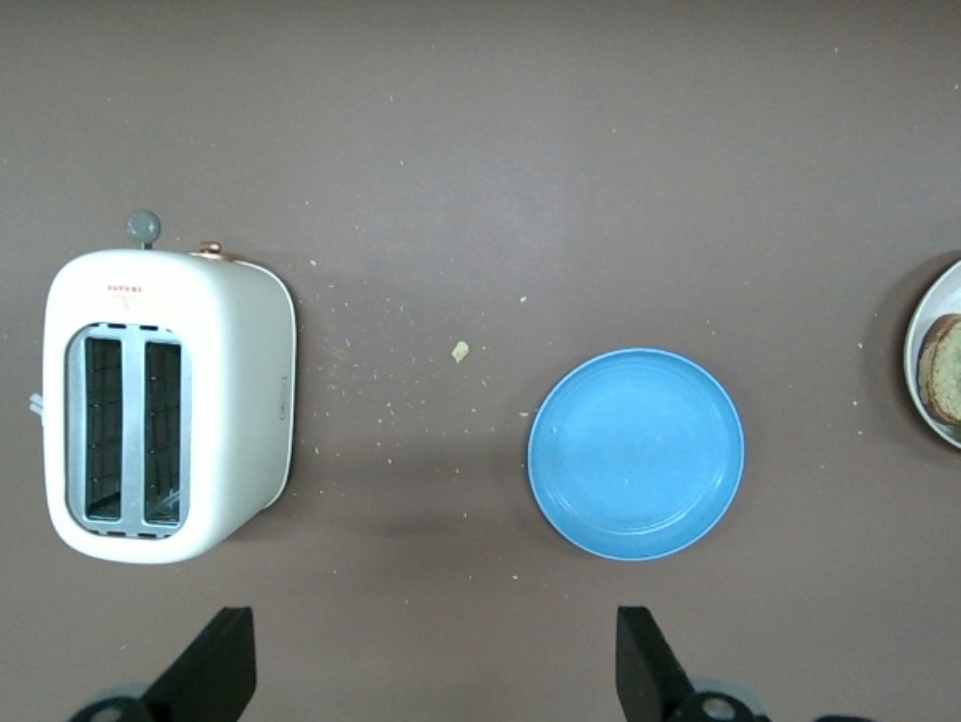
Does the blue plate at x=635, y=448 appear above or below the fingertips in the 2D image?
Above
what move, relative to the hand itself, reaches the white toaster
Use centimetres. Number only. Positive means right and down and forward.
(-21.2, -3.6, +28.3)
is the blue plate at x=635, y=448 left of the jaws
No
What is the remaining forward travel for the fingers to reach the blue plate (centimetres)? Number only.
41.3
